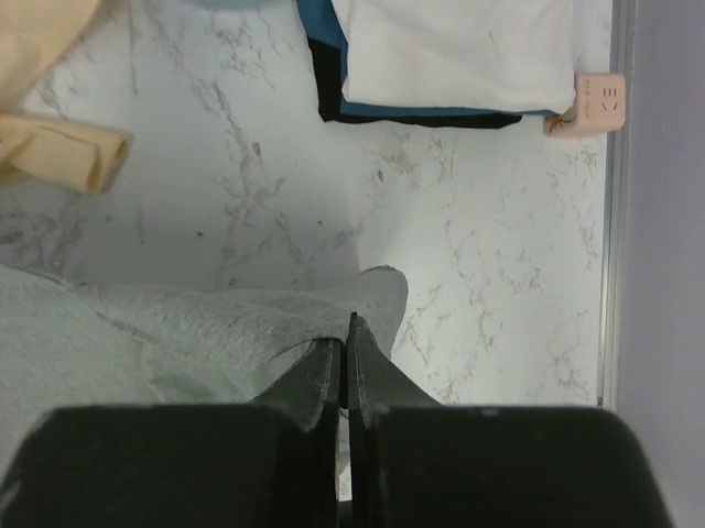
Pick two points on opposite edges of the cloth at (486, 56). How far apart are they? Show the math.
True size ≈ 21.1 cm
Opposite edges: (348, 56), (572, 56)
Size in pixels = 572 - 348 = 224 px
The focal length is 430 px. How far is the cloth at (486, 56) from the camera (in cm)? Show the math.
Distance from the camera = focal length · true size / size in pixels = 430 · 21.1 / 224 = 40.5 cm
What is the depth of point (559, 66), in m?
0.396
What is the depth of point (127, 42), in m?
0.394
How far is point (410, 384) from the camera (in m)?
0.088
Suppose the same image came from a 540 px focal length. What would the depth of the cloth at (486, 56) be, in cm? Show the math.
Distance from the camera = focal length · true size / size in pixels = 540 · 21.1 / 224 = 50.9 cm
